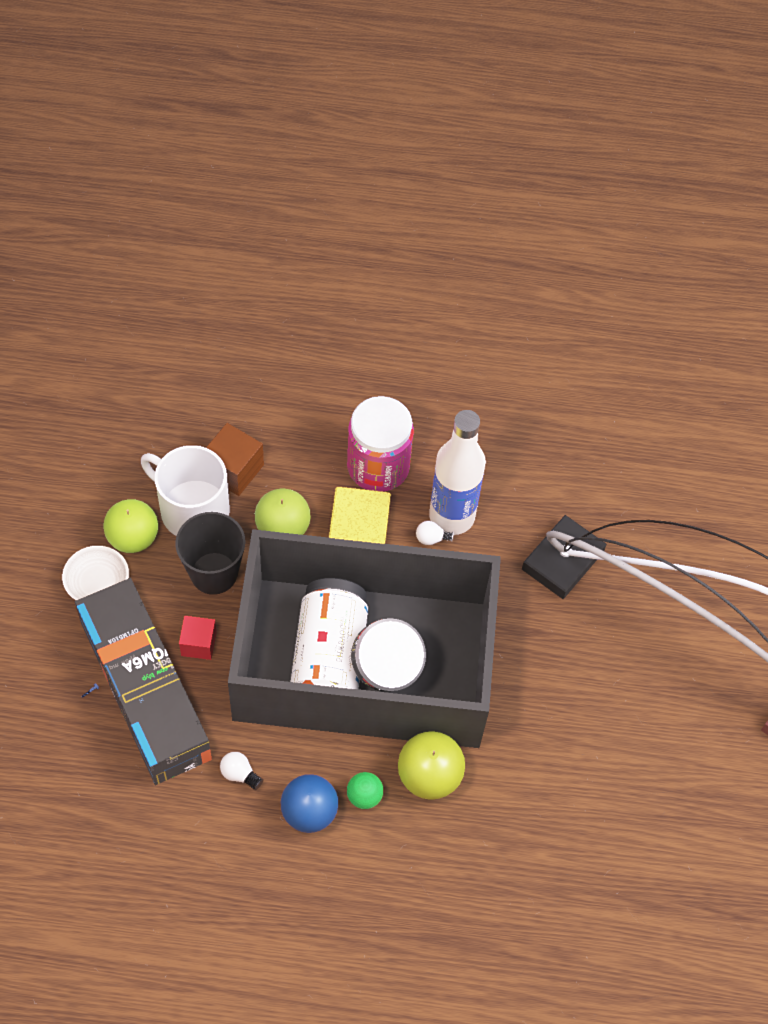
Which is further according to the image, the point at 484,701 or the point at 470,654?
the point at 470,654

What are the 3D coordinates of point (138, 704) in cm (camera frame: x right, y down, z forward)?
(-28.6, 22.4, 187.6)

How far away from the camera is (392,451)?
6.623 ft

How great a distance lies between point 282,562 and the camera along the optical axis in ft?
6.502

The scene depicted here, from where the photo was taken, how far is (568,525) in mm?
2061

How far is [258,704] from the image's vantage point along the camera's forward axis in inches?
74.27

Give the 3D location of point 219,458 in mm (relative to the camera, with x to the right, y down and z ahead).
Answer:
(-206, -67, 2016)

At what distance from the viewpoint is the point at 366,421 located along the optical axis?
6.625ft

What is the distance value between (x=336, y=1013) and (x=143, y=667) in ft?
1.486

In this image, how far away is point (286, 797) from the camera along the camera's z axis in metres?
1.844

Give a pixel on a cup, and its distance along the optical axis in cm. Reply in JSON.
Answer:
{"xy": [211, 551], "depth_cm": 204.2}

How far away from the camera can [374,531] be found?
2038mm

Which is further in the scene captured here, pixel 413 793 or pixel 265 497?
pixel 265 497

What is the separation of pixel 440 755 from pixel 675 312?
772mm

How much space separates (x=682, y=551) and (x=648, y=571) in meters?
0.055

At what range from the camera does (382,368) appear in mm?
2195

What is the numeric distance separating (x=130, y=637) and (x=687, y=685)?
26.93 inches

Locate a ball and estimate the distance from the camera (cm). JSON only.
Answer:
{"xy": [364, 790], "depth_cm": 186.4}
